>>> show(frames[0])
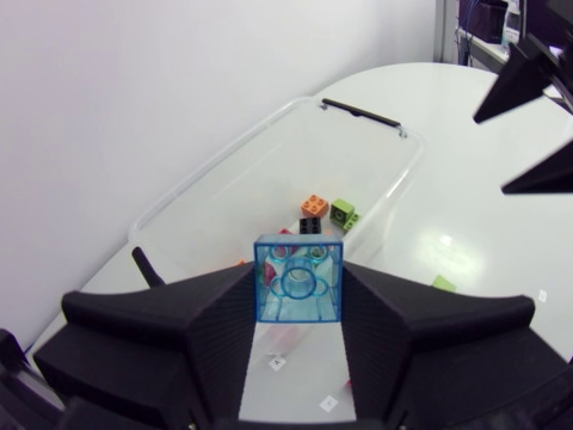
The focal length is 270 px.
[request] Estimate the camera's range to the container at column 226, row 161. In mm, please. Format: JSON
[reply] {"answer_mm": 301}
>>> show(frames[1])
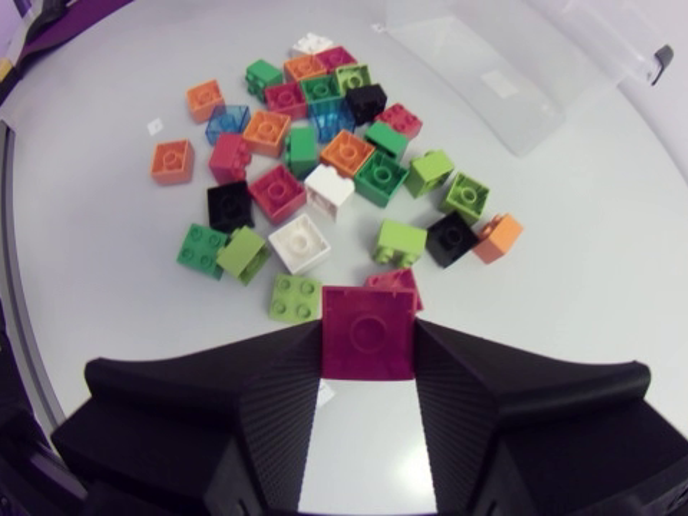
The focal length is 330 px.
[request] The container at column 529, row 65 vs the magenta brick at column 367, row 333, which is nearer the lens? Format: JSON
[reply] {"answer": "magenta brick"}
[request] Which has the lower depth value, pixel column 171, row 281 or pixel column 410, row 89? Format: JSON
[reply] {"answer": "pixel column 171, row 281"}
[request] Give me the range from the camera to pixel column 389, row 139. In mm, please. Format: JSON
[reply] {"answer_mm": 240}
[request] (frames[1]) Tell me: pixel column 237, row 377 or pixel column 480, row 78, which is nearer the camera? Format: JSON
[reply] {"answer": "pixel column 237, row 377"}
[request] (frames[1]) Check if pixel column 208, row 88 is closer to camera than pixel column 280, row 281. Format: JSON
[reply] {"answer": false}
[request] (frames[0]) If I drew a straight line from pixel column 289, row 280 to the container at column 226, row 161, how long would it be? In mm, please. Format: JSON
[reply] {"answer_mm": 224}
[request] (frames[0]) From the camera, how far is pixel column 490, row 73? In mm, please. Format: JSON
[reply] {"answer_mm": 629}
